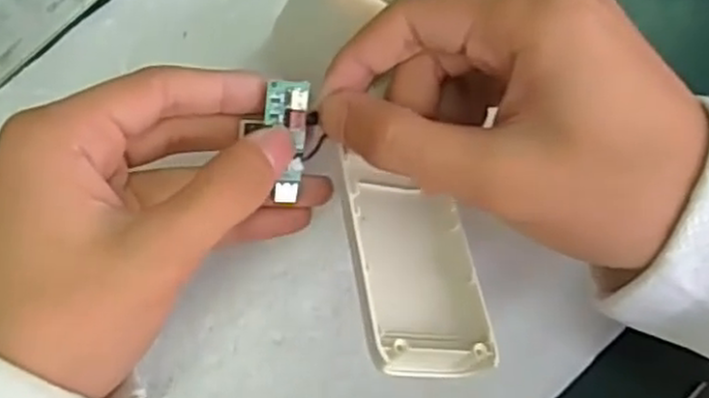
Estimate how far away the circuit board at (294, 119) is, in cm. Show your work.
Edges: (287, 80), (280, 205)
True size ≈ 4.2 cm
Apparent size = √((287 − 280)² + (205 − 80)²) = 125 px
Focal length ≈ 740 px
Depth = focal length × true size / apparent size = 740 × 4.2 / 125 = 24.9 cm
